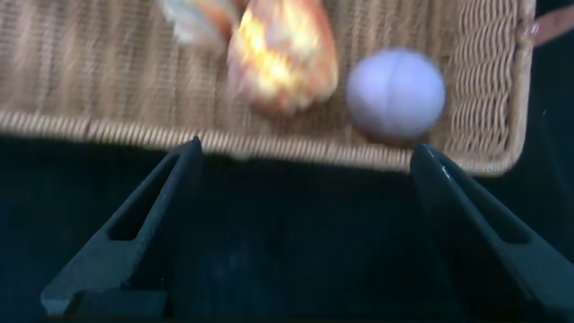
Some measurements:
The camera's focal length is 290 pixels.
**depth from camera for the ball
A rough figure will do.**
8 in

**How wide is the ball, so I know how far to open the claw? A rough figure will do.**
3 in

